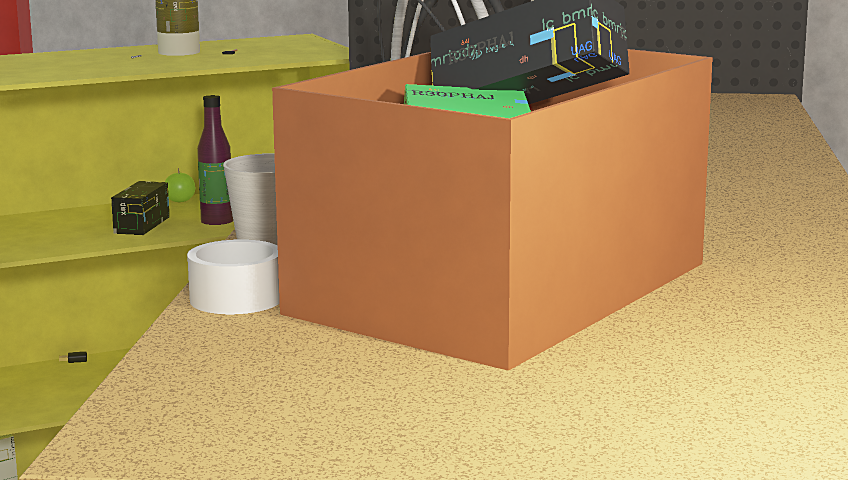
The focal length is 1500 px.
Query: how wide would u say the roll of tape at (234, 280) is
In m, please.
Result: I'd say 0.09 meters.
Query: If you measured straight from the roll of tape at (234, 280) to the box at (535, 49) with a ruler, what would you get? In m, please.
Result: Estimated: 0.37 meters.
